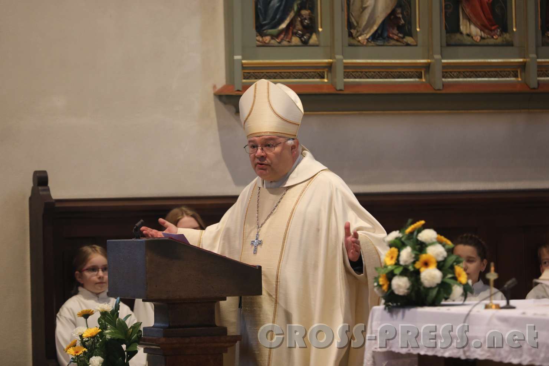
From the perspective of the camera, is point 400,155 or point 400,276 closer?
point 400,276

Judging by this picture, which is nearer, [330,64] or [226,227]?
[226,227]

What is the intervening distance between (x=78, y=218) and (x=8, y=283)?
80cm

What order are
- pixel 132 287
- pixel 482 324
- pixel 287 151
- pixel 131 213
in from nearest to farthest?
pixel 482 324 < pixel 132 287 < pixel 287 151 < pixel 131 213

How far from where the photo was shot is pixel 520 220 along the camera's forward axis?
45.9 feet

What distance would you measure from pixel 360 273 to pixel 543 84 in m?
5.30

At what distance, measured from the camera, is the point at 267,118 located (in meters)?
10.2

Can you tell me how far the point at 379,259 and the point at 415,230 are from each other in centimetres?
165

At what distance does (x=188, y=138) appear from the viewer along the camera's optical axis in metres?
13.8

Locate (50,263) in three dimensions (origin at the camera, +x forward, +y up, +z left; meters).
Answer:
(12.50, -0.62, 1.72)

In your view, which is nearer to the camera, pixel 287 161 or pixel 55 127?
pixel 287 161

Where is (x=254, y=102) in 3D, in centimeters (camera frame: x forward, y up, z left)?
(1043, 52, 13)

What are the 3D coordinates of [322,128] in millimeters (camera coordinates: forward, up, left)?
(14102, 469, -416)

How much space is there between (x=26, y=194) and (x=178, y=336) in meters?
5.18

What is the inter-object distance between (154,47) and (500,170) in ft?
10.7

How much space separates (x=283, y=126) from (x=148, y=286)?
2518 mm

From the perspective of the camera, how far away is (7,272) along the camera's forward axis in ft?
43.6

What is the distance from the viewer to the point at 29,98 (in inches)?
530

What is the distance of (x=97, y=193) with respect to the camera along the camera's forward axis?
1354 centimetres

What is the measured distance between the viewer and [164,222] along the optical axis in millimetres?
10281

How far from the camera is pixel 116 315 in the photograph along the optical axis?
31.3 feet

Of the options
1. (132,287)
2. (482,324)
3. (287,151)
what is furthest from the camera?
(287,151)

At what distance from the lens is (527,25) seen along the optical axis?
568 inches
